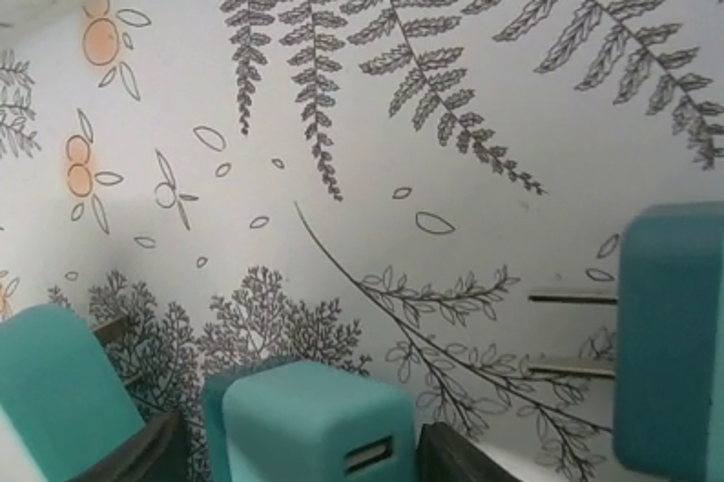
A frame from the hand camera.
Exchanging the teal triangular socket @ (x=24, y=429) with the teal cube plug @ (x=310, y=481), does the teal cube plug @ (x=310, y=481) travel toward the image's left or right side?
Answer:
Left.
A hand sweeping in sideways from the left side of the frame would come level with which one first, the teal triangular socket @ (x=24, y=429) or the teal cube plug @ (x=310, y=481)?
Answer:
The teal triangular socket.
